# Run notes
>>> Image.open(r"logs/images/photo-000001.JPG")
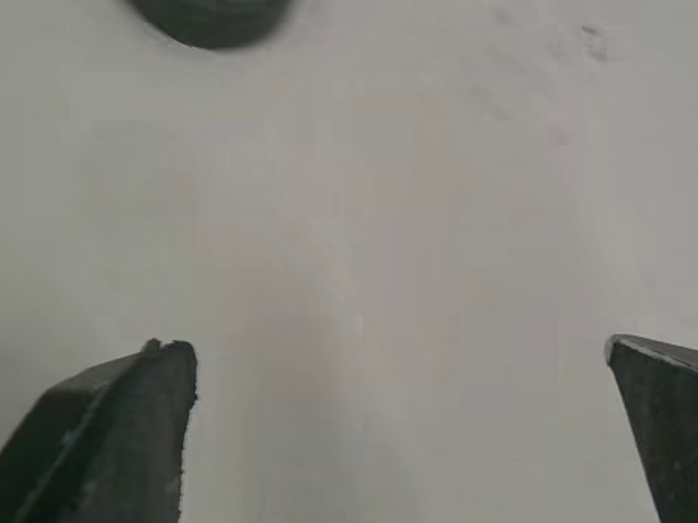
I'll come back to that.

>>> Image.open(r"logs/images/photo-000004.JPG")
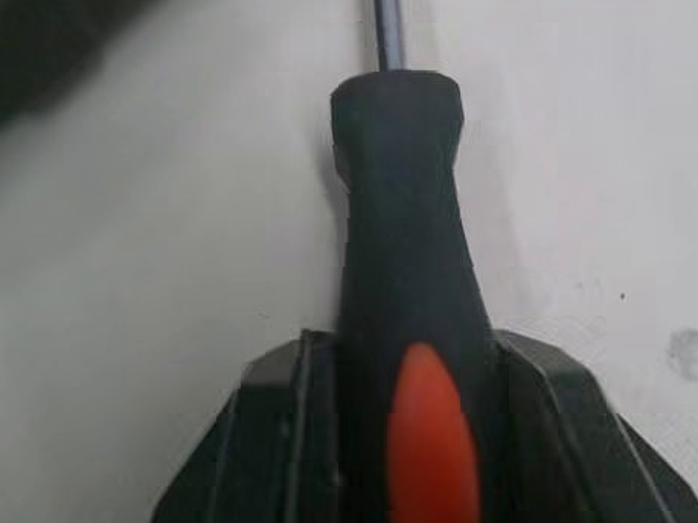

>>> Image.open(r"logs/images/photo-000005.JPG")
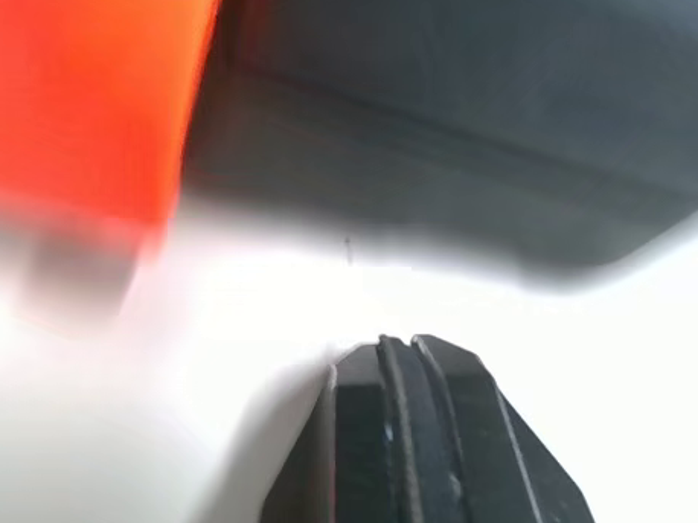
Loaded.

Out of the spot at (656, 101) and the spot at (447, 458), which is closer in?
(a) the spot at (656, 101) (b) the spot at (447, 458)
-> (b) the spot at (447, 458)
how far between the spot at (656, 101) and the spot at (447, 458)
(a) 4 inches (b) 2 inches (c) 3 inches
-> (c) 3 inches
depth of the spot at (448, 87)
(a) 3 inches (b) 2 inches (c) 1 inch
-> (a) 3 inches
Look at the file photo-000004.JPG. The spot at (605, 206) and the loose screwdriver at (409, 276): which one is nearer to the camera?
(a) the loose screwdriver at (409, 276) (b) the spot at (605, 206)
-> (a) the loose screwdriver at (409, 276)
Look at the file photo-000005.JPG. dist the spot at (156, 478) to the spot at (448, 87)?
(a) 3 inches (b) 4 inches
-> (a) 3 inches
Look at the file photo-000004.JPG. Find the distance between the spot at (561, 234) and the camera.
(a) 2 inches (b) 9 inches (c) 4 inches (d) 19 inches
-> (c) 4 inches
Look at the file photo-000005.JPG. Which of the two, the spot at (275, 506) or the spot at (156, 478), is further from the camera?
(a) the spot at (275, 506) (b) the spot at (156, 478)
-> (b) the spot at (156, 478)
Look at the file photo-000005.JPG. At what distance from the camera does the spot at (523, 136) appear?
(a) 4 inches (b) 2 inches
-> (a) 4 inches
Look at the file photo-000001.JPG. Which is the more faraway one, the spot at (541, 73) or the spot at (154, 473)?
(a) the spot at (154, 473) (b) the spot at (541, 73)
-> (b) the spot at (541, 73)
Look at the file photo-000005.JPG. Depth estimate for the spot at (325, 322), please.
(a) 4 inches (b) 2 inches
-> (a) 4 inches
